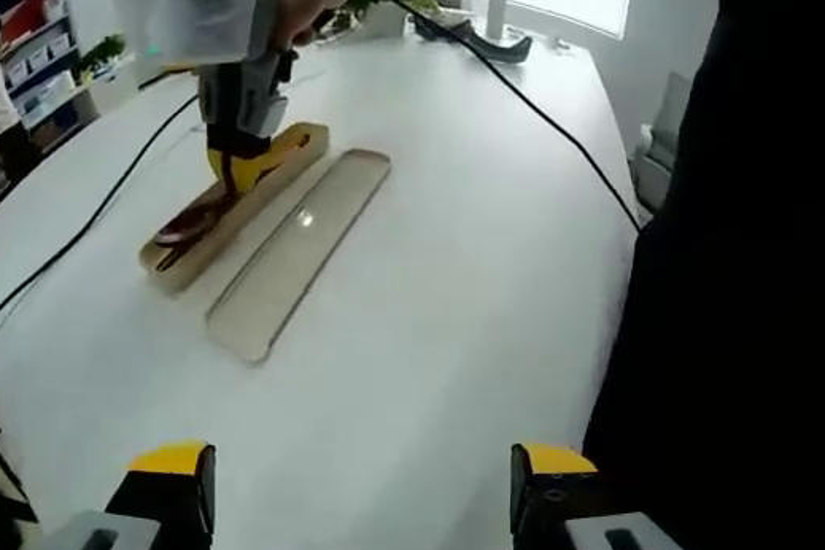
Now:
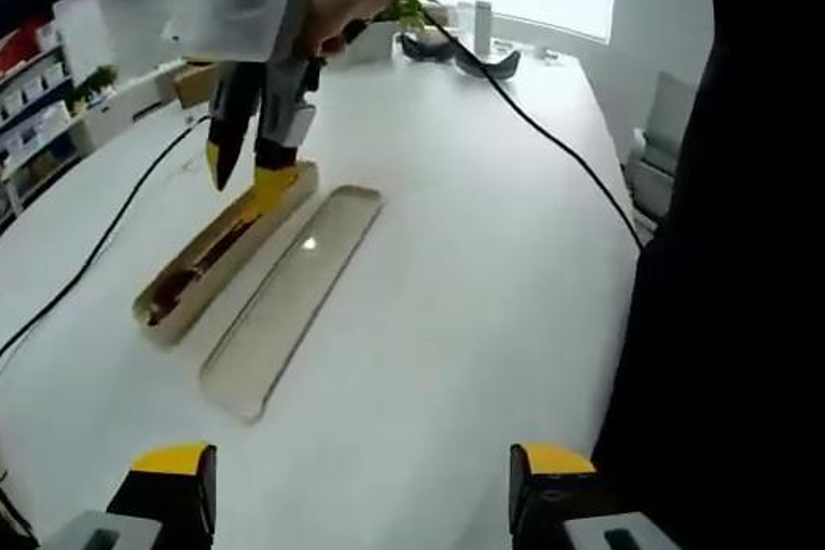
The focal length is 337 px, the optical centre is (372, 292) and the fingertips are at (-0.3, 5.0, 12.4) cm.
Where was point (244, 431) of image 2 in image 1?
[249, 373]
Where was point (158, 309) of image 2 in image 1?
[165, 257]
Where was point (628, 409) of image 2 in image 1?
[621, 396]
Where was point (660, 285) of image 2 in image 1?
[655, 273]
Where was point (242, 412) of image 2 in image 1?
[247, 355]
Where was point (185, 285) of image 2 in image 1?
[192, 235]
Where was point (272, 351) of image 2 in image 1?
[279, 298]
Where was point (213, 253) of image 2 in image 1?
[218, 209]
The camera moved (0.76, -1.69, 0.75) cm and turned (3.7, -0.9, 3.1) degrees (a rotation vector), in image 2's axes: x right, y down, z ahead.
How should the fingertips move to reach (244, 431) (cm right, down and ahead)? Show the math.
In image 1: (249, 373)
Lens distortion: too large to triangulate
Depth ≈ 18.8 cm
Right of the camera ≈ -8.1 cm
Down from the camera ≈ 8.7 cm
From the fingertips = (right, down, depth) - fingertips = (-8.1, 8.7, 18.8) - (-0.3, 5.0, 12.4) = (-7.8, 3.7, 6.4) cm
If I closed now, would that point be between the fingertips? no
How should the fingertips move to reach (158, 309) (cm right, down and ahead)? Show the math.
In image 1: (165, 257)
Lens distortion: too large to triangulate
Depth ≈ 23.3 cm
Right of the camera ≈ -17.4 cm
Down from the camera ≈ 1.4 cm
From the fingertips = (right, down, depth) - fingertips = (-17.4, 1.4, 23.3) - (-0.3, 5.0, 12.4) = (-17.1, -3.6, 10.9) cm
If I closed now, would that point be between the fingertips? no
